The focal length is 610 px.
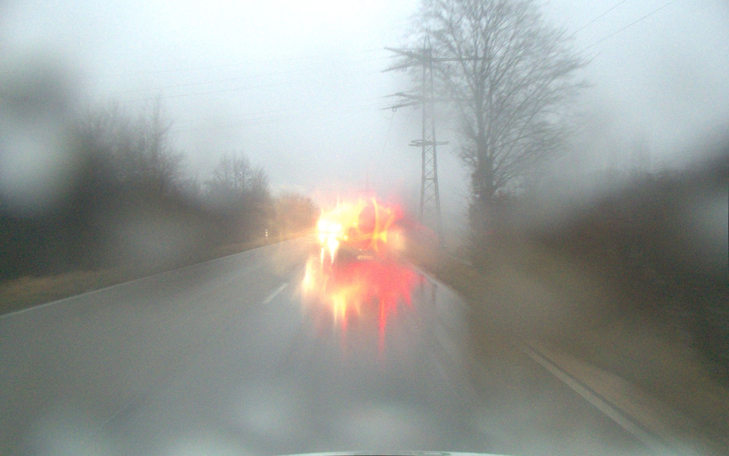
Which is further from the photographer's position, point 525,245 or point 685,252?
point 525,245

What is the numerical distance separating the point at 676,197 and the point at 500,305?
12.4 feet

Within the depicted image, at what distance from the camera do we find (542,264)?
54.0 ft

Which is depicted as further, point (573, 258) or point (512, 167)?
point (512, 167)

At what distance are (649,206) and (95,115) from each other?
97.5ft

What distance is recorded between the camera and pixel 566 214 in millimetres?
12925

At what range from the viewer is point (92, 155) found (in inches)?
931

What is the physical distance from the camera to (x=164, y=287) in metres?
14.1

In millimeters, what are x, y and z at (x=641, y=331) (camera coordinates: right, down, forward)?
(4273, 1601, 9660)

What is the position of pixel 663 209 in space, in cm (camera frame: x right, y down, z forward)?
(498, -24, 1040)

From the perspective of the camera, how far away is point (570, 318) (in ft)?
33.6

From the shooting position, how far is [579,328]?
8.91 m

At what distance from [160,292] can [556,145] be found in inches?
656

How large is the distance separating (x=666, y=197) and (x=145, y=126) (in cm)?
2704

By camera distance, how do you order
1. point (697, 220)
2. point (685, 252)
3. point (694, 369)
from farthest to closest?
point (685, 252) → point (697, 220) → point (694, 369)

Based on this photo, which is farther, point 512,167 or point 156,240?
point 156,240

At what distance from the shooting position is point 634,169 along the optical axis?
11.9 meters

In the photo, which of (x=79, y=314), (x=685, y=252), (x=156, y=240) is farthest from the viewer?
(x=156, y=240)

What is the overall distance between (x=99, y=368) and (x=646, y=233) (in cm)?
856

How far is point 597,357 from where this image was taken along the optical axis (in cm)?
742

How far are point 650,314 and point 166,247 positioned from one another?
2650cm

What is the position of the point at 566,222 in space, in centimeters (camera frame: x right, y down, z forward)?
(448, -5, 1402)

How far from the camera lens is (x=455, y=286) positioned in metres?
15.6
